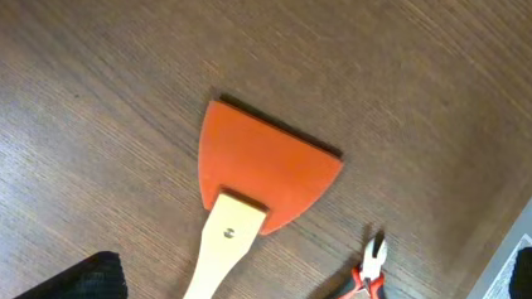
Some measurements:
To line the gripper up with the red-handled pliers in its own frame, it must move 156 millimeters down.
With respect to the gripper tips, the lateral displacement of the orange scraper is 36 millimeters left.
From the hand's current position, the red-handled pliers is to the right.
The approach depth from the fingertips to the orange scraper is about 164 millimeters.
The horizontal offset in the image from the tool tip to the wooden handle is 58 millimeters left.
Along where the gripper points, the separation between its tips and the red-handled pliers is 146 millimeters.
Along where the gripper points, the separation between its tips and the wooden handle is 148 millimeters.
